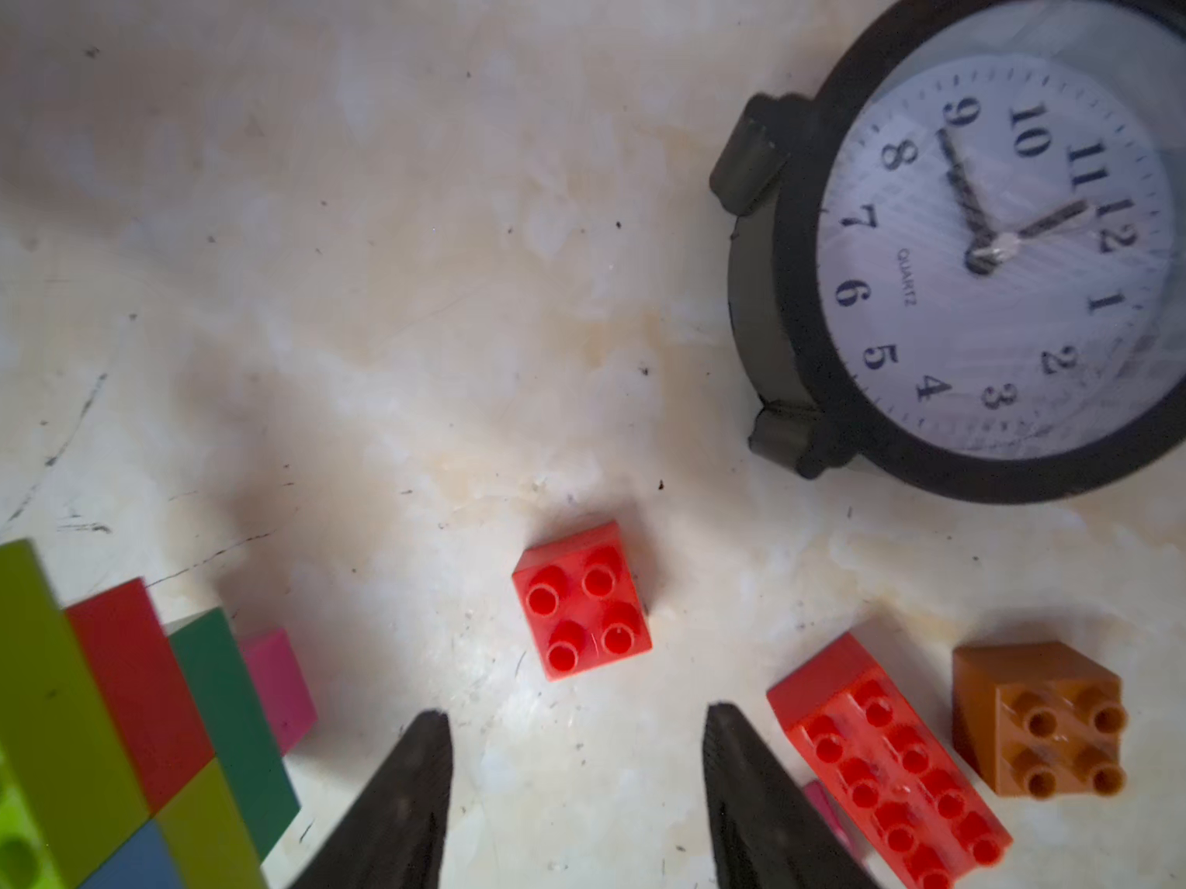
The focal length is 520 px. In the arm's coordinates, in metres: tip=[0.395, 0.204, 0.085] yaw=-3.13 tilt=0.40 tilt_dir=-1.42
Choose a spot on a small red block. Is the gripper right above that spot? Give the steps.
Small red block: pixel (582, 600)
Going straight down, the gripper lands at: (582, 644)
Gap right in the image ~ 0.000 m
Gap up in the image ~ 0.010 m
Image right, in the arm's axes = (cos(yaw), sin(yaw)) = (cos(-3.13), sin(-3.13)) = (-1.000, -0.012)
Image up, in the arm's axes = (-sin(yaw), cos(yaw)) = (0.012, -1.000)
Move = gap right * image right + gap up * image up = 0.000 * (-1.000, -0.012) + 0.010 * (0.012, -1.000) = (0.000, -0.010) m
Target = tip + move = (0.395, 0.204) + (0.000, -0.010) = (0.395, 0.194) m
Length of the move = sqrt(0.000**2 + (-0.010)**2) = 0.010 m
Lined up (within 0.02 m)? 0.010 < 0.02, so yes
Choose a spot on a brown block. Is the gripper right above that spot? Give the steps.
Brown block: pixel (1038, 718)
Going straight down, the gripper lands at: (582, 644)
Gap right in the image ~ 0.122 m
Gap up in the image ~ -0.017 m
Image right, in the arm's axes = (cos(yaw), sin(yaw)) = (cos(-3.13), sin(-3.13)) = (-1.000, -0.012)
Image up, in the arm's axes = (-sin(yaw), cos(yaw)) = (0.012, -1.000)
Move = gap right * image right + gap up * image up = 0.122 * (-1.000, -0.012) + (-0.017) * (0.012, -1.000) = (-0.122, 0.016) m
Target = tip + move = (0.395, 0.204) + (-0.122, 0.016) = (0.273, 0.220) m
Length of the move = sqrt((-0.122)**2 + 0.016**2) = 0.123 m
Lined up (within 0.02 m)? 0.123 >= 0.02, so no
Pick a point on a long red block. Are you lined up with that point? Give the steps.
Long red block: pixel (885, 766)
Going straight down, the gripper lands at: (582, 644)
Gap right in the image ~ 0.084 m
Gap up in the image ~ -0.032 m
Image right, in the arm's axes = (cos(yaw), sin(yaw)) = (cos(-3.13), sin(-3.13)) = (-1.000, -0.012)
Image up, in the arm's axes = (-sin(yaw), cos(yaw)) = (0.012, -1.000)
Move = gap right * image right + gap up * image up = 0.084 * (-1.000, -0.012) + (-0.032) * (0.012, -1.000) = (-0.084, 0.031) m
Target = tip + move = (0.395, 0.204) + (-0.084, 0.031) = (0.311, 0.235) m
Length of the move = sqrt((-0.084)**2 + 0.031**2) = 0.090 m
Lined up (within 0.02 m)? 0.090 >= 0.02, so no
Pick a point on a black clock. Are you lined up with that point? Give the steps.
Black clock: pixel (1030, 241)
Going straight down, the gripper lands at: (582, 644)
Gap right in the image ~ 0.102 m
Gap up in the image ~ 0.095 m
Image right, in the arm's axes = (cos(yaw), sin(yaw)) = (cos(-3.13), sin(-3.13)) = (-1.000, -0.012)
Image up, in the arm's axes = (-sin(yaw), cos(yaw)) = (0.012, -1.000)
Move = gap right * image right + gap up * image up = 0.102 * (-1.000, -0.012) + 0.095 * (0.012, -1.000) = (-0.101, -0.096) m
Target = tip + move = (0.395, 0.204) + (-0.101, -0.096) = (0.294, 0.108) m
Length of the move = sqrt((-0.101)**2 + (-0.096)**2) = 0.139 m
Lined up (within 0.02 m)? 0.139 >= 0.02, so no
